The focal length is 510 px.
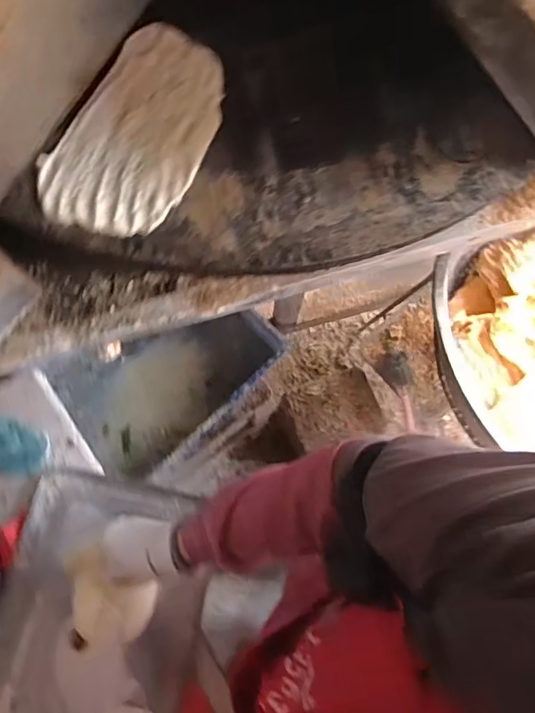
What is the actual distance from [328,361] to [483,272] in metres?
0.63

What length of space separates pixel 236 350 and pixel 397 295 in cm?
55.7

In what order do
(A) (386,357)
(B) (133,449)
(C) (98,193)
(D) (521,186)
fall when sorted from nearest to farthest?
(C) (98,193) < (D) (521,186) < (B) (133,449) < (A) (386,357)

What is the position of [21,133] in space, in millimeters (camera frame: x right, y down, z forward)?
(-212, -193, 438)

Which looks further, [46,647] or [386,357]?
[386,357]

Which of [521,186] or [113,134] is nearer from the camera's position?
[113,134]

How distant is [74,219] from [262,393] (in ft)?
1.71

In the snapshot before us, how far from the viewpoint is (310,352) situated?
1.51 m

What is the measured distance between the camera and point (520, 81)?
1.511ft

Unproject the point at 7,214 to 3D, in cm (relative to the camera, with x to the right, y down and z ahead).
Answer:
(-28.5, -15.6, 55.7)

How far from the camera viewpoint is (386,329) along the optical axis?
1.29m

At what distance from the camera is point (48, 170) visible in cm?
56.2

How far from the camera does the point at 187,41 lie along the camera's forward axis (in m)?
0.59

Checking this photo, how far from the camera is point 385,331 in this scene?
129.4cm

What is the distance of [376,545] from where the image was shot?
33.9cm

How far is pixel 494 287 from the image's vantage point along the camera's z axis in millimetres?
945

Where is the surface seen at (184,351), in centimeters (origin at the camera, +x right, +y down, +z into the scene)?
(-15.8, -0.9, 96.1)

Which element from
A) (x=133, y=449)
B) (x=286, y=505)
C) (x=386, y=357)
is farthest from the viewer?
(x=386, y=357)

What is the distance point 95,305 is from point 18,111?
0.815 ft

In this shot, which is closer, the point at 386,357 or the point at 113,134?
the point at 113,134

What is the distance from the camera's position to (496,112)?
24.03 inches

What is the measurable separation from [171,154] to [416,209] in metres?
0.29

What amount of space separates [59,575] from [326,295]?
1.14 m
